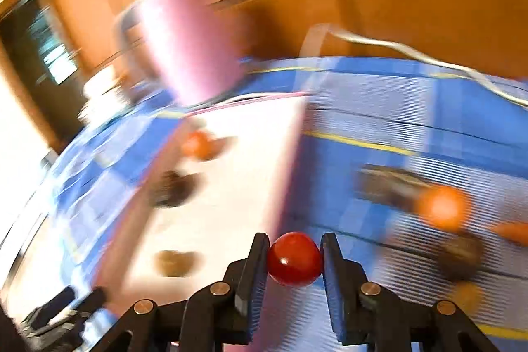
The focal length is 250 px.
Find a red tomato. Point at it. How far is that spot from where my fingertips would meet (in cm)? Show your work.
Where the fingertips would meet: at (296, 242), depth ~ 12.9 cm
Red tomato: at (294, 259), depth ~ 10.4 cm
Ahead = object depth - fingertip depth = 10.4 - 12.9 = -2.5 cm
Right of the fingertips ~ -0.1 cm
Down from the fingertips ~ 0.1 cm
Total distance = sqrt(ahead**2 + right**2 + down**2) = sqrt((-2.5)**2 + (-0.1)**2 + 0.1**2) = 2.5 cm
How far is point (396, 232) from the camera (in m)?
0.194
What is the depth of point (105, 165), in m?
0.435
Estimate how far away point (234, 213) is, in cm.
24.2
